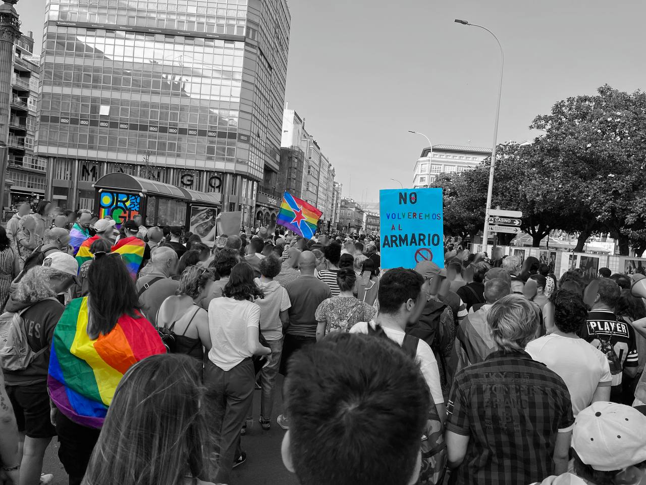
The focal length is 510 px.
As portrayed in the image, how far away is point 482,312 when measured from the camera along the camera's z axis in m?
4.29

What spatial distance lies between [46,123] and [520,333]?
202 ft

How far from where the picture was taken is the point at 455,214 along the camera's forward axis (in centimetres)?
4703

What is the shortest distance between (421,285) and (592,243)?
7356 cm

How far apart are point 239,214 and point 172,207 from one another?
12.0m

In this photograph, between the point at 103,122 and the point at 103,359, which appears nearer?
the point at 103,359

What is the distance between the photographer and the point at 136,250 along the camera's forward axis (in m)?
7.09

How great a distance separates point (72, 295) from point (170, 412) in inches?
207

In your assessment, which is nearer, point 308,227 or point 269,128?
point 308,227

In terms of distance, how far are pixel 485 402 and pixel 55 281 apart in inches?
126

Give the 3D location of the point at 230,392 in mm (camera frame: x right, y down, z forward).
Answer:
(-775, 1260, 4266)

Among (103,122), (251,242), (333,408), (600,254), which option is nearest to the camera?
(333,408)

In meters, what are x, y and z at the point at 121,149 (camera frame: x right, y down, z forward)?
(-22.26, -10.22, 55.94)

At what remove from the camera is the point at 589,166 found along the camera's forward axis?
84.6ft

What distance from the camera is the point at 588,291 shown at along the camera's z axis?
5664mm

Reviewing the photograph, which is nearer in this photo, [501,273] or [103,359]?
[103,359]

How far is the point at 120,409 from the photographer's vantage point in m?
1.66

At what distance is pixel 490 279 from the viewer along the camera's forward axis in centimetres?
519

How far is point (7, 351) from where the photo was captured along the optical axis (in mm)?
3412

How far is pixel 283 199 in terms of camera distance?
13.9 meters

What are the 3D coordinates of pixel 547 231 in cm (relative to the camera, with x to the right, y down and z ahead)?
(1810, -91, 4078)

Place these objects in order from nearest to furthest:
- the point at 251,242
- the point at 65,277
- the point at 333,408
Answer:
the point at 333,408 < the point at 65,277 < the point at 251,242

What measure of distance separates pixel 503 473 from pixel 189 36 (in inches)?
2408
